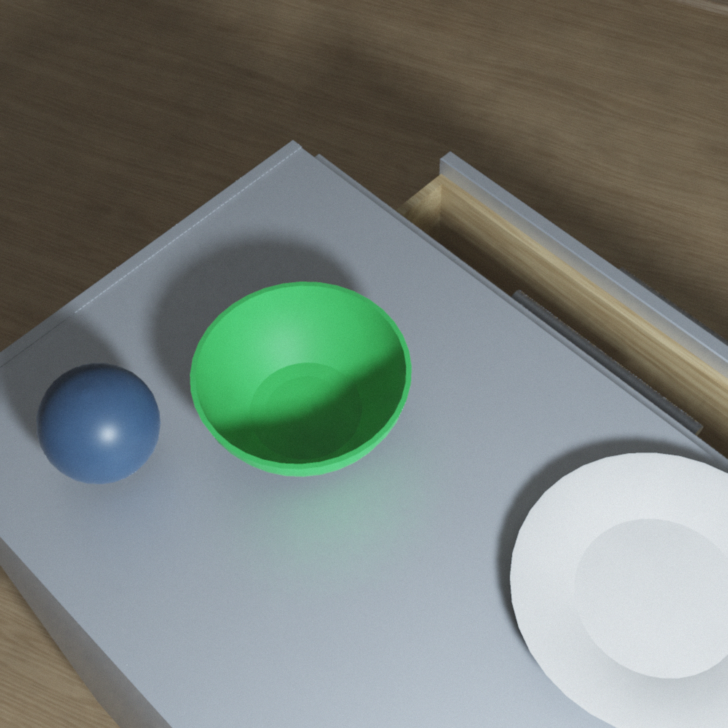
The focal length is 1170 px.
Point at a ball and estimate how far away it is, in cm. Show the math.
Pixel: (98, 423)
Opposite edges: (36, 423), (160, 423)
Span in pixels = 160 - 36 = 124 px
Actual span ≈ 6.6 cm
Depth = focal length × actual span / span in pixels = 1170 × 6.6 / 124 = 62.3 cm
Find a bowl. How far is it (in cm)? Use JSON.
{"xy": [301, 378], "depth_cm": 70.3}
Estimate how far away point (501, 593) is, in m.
0.631
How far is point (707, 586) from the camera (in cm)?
62.6
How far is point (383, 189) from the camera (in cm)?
149.6
